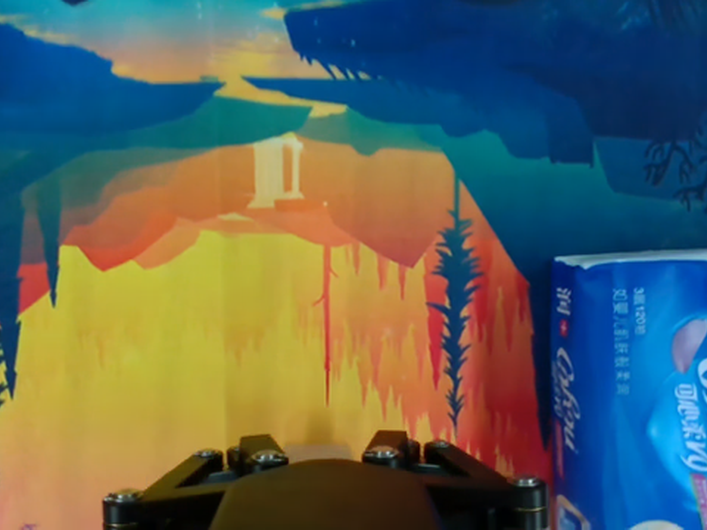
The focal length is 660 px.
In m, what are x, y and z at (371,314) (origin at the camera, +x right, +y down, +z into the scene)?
(0.008, 0.022, 0.296)

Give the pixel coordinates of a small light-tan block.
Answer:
(324, 451)

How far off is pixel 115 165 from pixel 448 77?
0.484 feet

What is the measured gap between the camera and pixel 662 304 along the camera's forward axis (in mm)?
261

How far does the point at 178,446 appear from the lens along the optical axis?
0.291 m

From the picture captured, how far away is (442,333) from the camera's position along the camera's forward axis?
0.301m

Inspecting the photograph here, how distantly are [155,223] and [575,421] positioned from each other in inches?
7.67

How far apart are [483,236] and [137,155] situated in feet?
0.506

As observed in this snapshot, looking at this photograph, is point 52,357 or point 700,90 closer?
point 52,357

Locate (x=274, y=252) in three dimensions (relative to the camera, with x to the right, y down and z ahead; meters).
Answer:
(-0.034, -0.005, 0.289)

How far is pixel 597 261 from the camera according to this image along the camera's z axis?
0.270 m

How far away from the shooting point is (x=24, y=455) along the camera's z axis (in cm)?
28.4

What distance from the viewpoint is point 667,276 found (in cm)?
26.2

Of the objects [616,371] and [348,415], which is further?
[348,415]

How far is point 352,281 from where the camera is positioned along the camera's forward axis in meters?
0.294

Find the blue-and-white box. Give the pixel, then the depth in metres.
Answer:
(657, 386), 0.261 metres

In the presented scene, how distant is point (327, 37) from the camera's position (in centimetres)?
28.5

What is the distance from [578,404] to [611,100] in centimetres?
13.3
